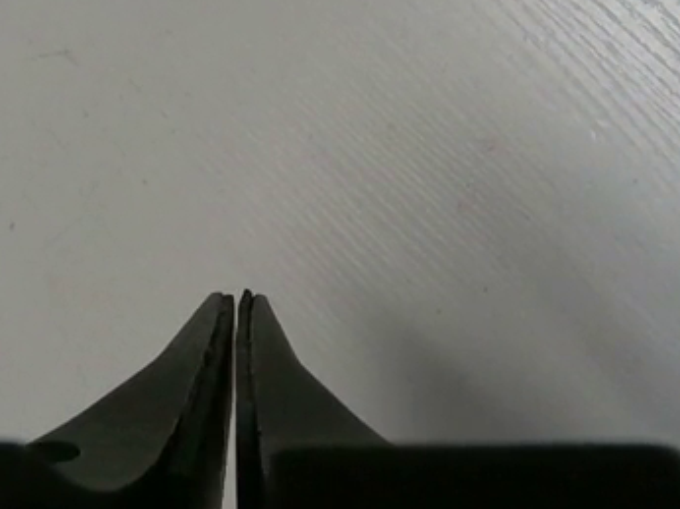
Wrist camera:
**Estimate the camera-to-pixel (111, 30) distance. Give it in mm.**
about 294 mm

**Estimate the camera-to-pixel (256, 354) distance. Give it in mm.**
about 110 mm

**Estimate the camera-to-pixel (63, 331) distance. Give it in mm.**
about 321 mm

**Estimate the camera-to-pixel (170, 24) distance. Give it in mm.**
about 285 mm

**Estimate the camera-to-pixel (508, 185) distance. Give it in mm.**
about 253 mm

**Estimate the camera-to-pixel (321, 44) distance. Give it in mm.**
about 267 mm

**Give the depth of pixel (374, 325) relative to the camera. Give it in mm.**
about 274 mm

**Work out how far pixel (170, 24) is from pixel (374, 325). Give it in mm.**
about 136 mm

